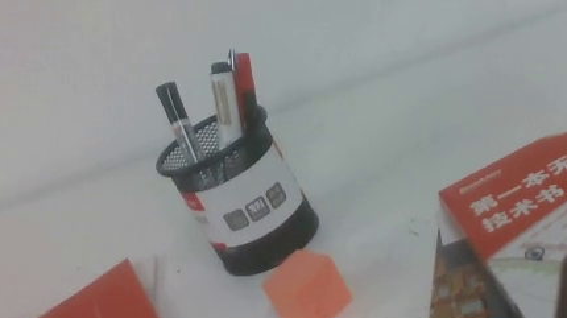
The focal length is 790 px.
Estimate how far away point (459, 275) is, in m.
0.466
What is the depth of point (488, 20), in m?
0.773
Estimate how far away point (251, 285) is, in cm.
57.0
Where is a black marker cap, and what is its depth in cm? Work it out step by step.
Pixel: (169, 93)
Edges: (164, 85), (178, 119)
Size in the image = √((178 - 164)² + (119 - 85)²) = 37 px
Real size ≈ 2.7 cm
Distance from the camera = focal length · real size / size in the image = 790 · 2.7 / 37 = 57.6 cm
